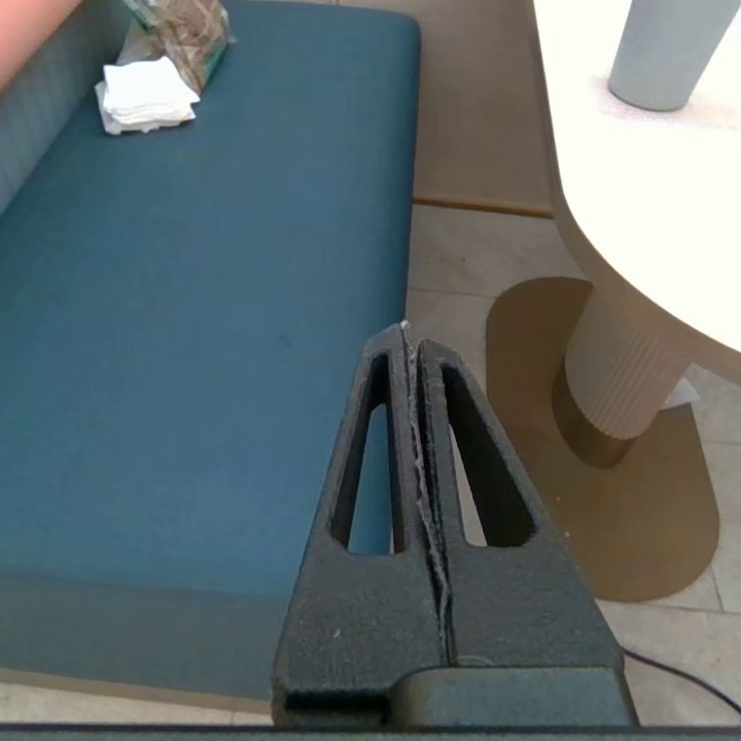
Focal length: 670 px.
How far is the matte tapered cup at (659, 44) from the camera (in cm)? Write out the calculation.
Physical size ≈ 6.1 cm
Endpoints: (623, 34), (709, 59)
Size in pixels = √((709 - 623)² + (59 - 34)²) = 90 px
Distance from the camera = focal length × physical size / size in pixels = 670 × 6.1 / 90 = 45.4 cm
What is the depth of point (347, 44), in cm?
117.4
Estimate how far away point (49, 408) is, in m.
0.626
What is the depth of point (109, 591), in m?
0.540
